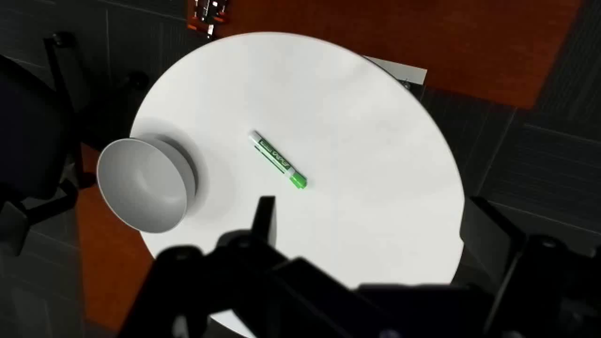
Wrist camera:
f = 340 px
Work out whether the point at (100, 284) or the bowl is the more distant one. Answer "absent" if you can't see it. the point at (100, 284)
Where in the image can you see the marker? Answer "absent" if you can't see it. (278, 159)
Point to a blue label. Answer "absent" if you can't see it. absent
